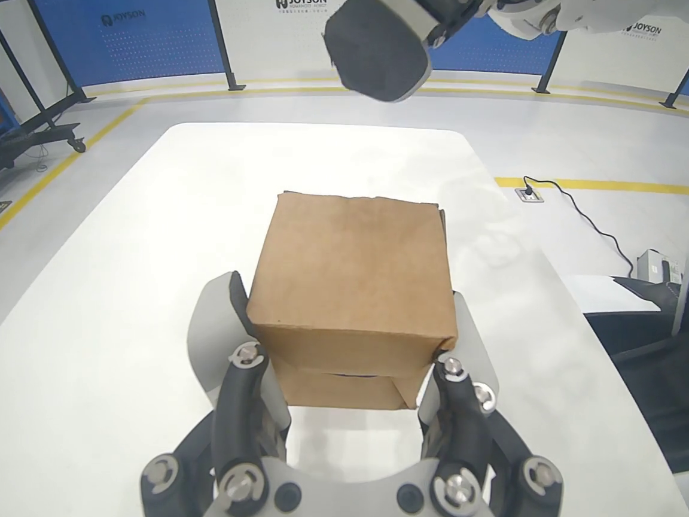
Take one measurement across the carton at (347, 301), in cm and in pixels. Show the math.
Real span ≈ 7.2 cm
Endpoints: (249, 296), (453, 308)
Span in pixels = sqrt((453 - 249)^2 + (308 - 296)^2) = 204 px
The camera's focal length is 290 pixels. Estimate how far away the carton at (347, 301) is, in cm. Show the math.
Distance = focal length * real span / span in pixels = 290 * 7.2 / 204 = 10.2 cm
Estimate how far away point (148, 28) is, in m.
2.191
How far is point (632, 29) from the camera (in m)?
2.205
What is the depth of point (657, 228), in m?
1.367
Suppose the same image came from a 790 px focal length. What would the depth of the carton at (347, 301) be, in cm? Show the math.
Distance = focal length * real span / span in pixels = 790 * 7.2 / 204 = 27.9 cm
